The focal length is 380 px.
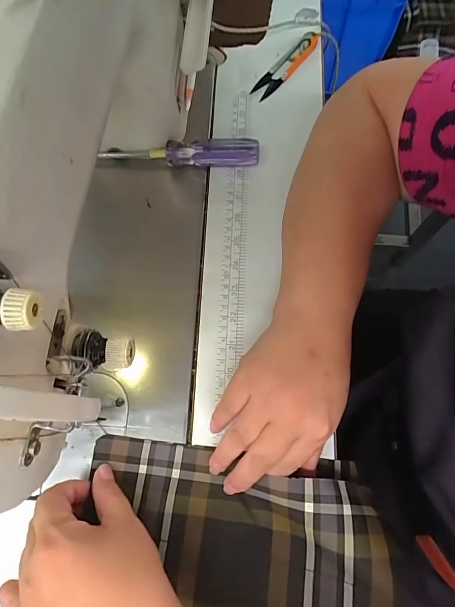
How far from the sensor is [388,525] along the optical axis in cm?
43.0

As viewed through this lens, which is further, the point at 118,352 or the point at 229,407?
the point at 229,407

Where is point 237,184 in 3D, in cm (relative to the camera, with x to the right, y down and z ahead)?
(1.0, -12.1, 37.9)

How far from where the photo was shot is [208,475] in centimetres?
30.2

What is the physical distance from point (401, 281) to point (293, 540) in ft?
3.205

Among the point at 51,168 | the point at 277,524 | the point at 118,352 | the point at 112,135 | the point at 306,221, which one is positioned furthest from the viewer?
the point at 112,135

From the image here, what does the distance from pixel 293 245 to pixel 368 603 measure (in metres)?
0.265

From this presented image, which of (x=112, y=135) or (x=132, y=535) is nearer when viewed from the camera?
(x=132, y=535)

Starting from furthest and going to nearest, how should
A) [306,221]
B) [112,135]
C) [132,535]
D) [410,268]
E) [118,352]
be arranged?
[410,268] → [112,135] → [306,221] → [132,535] → [118,352]

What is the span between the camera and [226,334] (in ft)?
1.115

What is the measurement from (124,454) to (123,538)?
0.075 m

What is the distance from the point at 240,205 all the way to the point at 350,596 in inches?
12.97

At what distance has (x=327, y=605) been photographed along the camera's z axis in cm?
26.8

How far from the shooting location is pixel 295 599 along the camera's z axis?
0.902 feet

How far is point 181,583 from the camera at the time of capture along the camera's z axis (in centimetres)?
28.1

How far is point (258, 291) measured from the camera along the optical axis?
0.348 metres

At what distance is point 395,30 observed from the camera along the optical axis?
62.0 centimetres

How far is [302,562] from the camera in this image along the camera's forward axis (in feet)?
0.906

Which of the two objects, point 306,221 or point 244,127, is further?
point 244,127

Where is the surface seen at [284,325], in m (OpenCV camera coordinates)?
(0.043, 0.017, 0.283)

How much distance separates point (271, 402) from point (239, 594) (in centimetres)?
15.3

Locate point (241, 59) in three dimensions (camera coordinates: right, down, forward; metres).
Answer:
(0.016, -0.280, 0.431)

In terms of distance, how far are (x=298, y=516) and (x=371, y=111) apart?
1.079 ft
